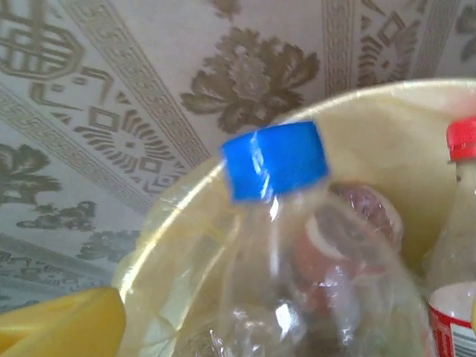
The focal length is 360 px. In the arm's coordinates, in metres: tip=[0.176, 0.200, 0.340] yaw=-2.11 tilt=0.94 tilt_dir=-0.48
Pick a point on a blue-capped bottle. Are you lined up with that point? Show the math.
Blue-capped bottle: pixel (323, 313)
Where the gripper would land if lowered straight down: (303, 314)
Gap right in the picture: about 0.005 m
Gap up in the picture: about 0.001 m
Picture right, in the arm's axes = (cos(yaw), sin(yaw)) = (cos(-2.11), sin(-2.11)) = (-0.513, -0.858)
Picture up, in the arm's axes = (-sin(yaw), cos(yaw)) = (0.858, -0.513)
Move = gap right * picture right + gap up * picture up = 0.005 * (-0.513, -0.858) + 0.001 * (0.858, -0.513) = (-0.002, -0.005) m
Target = tip + move = (0.176, 0.200) + (-0.002, -0.005) = (0.174, 0.195) m
Distance to move = sqrt((-0.002)^2 + (-0.005)^2) = 0.005 m
Lined up (within 0.02 m)? 0.005 < 0.02, so yes
